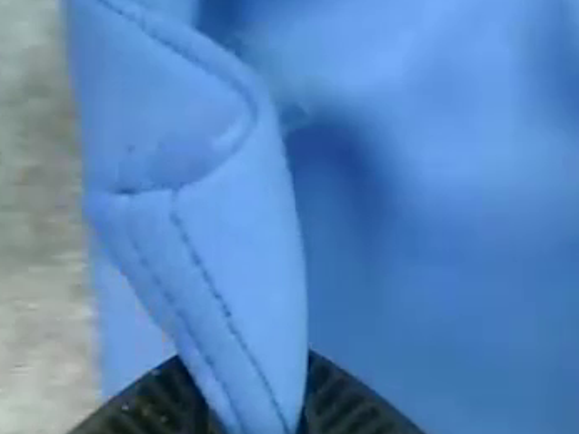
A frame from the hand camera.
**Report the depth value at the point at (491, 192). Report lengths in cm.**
15.1cm

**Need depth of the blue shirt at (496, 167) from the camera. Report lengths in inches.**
5.9in

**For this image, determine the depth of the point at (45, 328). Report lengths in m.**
0.160m

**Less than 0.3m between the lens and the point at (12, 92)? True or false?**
true

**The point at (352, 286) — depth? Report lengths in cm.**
15.7cm

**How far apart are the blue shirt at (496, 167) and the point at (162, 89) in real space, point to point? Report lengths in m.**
0.071m

